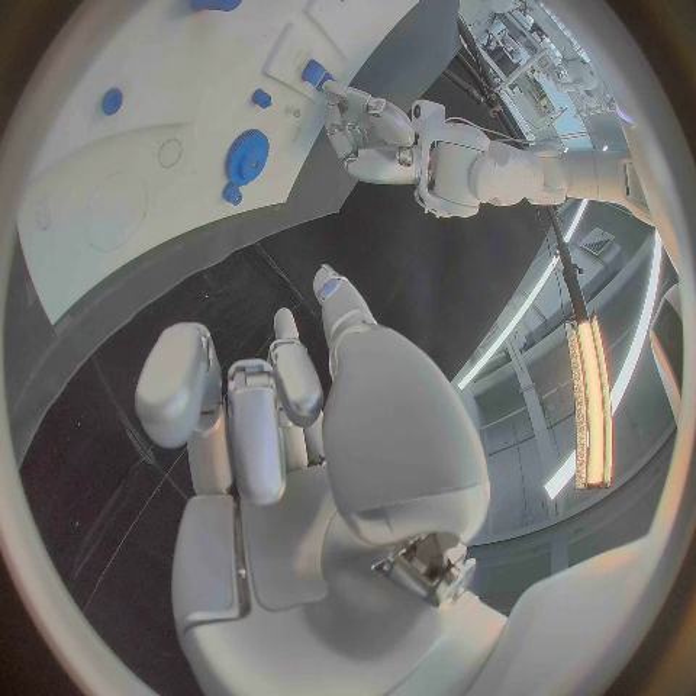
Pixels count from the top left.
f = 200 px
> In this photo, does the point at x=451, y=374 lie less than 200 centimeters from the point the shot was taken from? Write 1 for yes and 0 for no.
1
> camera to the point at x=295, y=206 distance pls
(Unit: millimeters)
roughly 405 millimeters
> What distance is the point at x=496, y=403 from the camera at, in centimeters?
roughly 229 centimeters
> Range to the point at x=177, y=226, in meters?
roughly 0.16 meters
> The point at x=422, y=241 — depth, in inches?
roughly 35 inches
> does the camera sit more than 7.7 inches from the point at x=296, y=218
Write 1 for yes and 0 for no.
1
